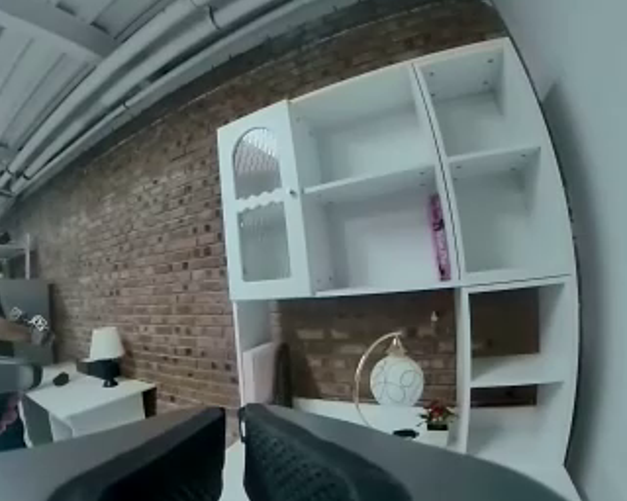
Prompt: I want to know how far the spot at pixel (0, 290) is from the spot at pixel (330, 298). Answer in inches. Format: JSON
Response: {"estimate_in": 101.9}

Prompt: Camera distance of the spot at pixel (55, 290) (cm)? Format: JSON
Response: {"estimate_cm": 199.6}

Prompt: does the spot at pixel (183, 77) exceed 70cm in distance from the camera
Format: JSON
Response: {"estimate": true}

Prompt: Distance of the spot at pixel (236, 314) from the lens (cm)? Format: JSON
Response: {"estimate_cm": 99.7}

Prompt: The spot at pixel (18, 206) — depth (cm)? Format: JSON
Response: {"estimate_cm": 250.1}

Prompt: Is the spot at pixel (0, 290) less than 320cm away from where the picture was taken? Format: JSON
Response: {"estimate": true}

